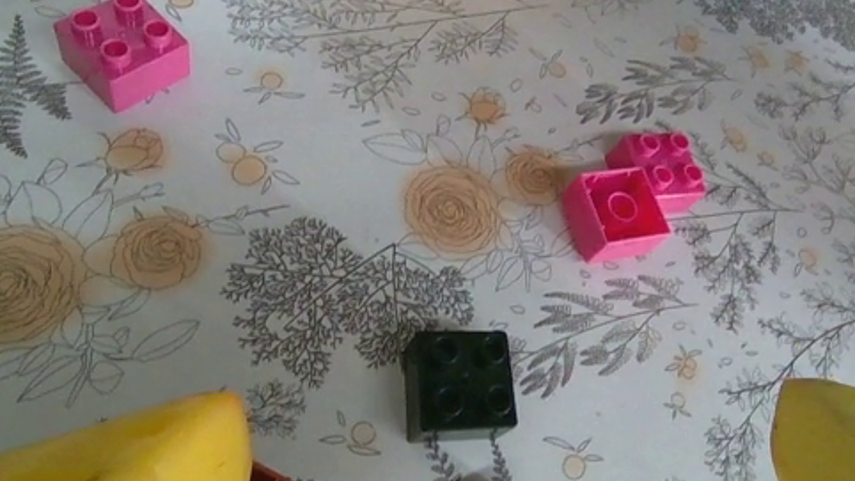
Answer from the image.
Should the TCP slide left or right to align with the loose black brick at [460, 380]? Left
how to center the jaws on the single pink brick at [123, 47]? left or right, up or down, how much Left by 5.2 in, up by 0.2 in
What is the projected distance from the fingertips to the single pink brick at [123, 47] along the approach direction? 6.4 in
From the tips of the fingers, how far forward along the approach axis is the loose black brick at [460, 380]? 3.9 in
